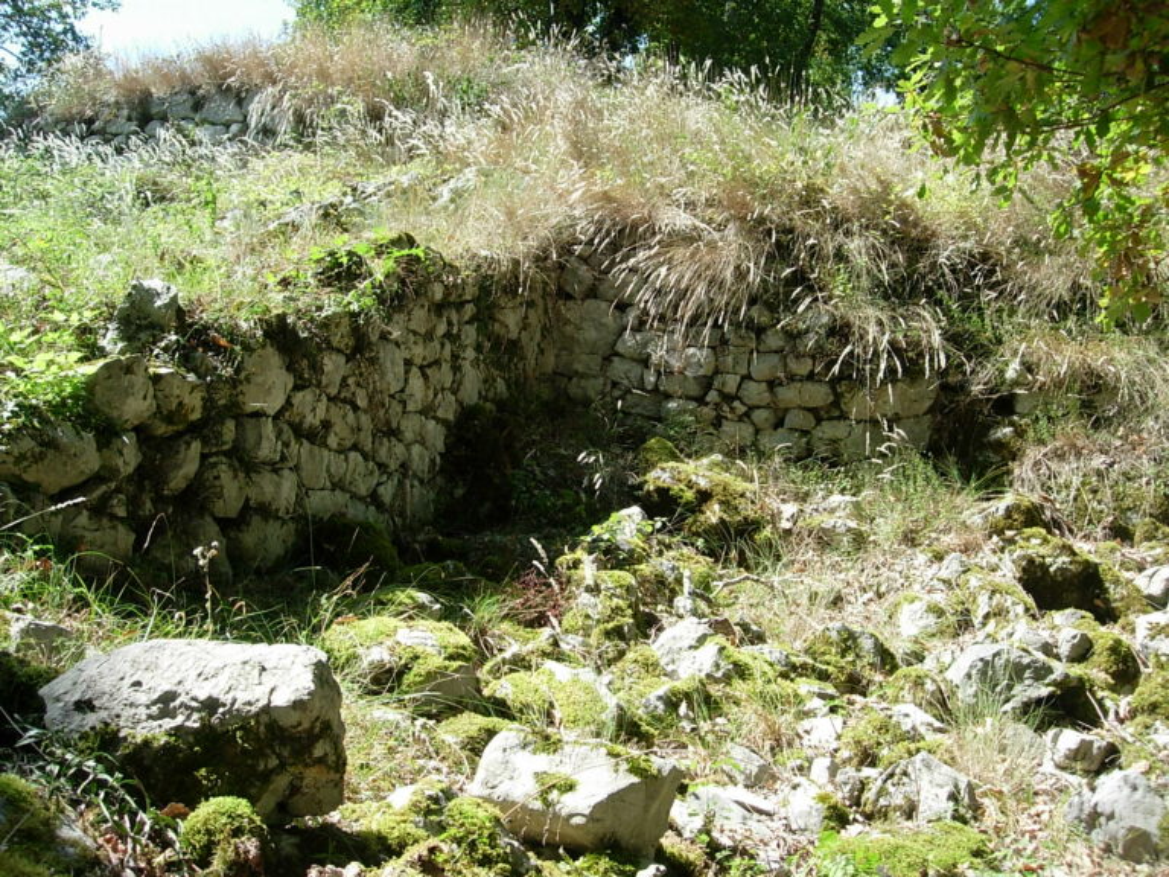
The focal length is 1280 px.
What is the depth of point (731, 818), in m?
3.71
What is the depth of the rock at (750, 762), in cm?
370.0
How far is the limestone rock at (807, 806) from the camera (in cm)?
340.0
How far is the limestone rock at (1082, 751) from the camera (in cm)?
412.0
